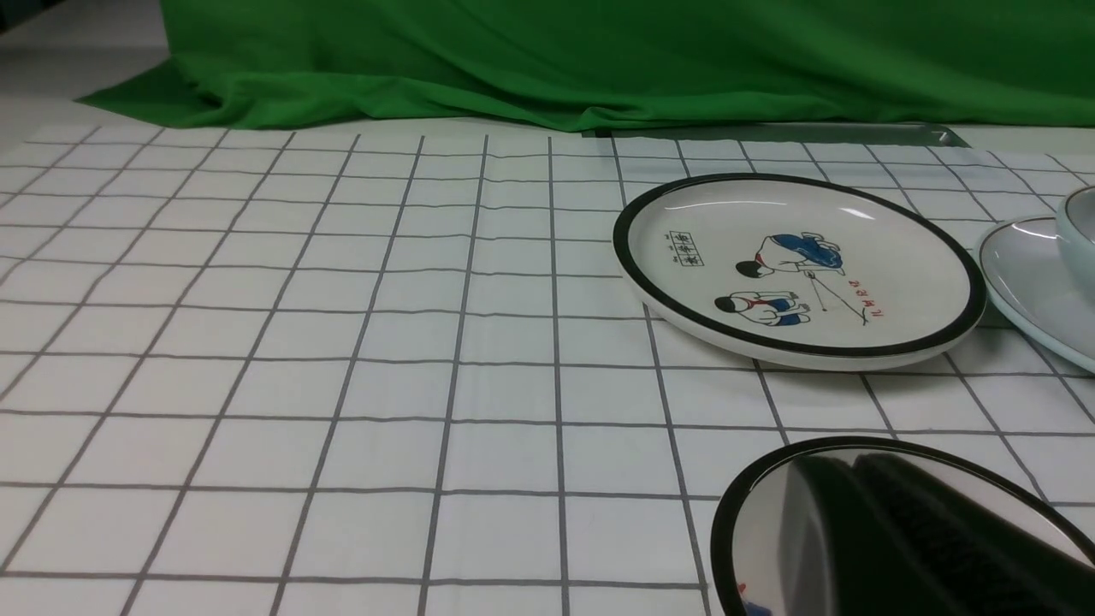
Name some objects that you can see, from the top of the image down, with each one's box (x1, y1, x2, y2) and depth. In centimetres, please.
1. green cloth: [83, 0, 1095, 131]; 59.8 cm
2. white plate: [613, 174, 986, 370]; 42.4 cm
3. white plate: [976, 216, 1095, 372]; 42.2 cm

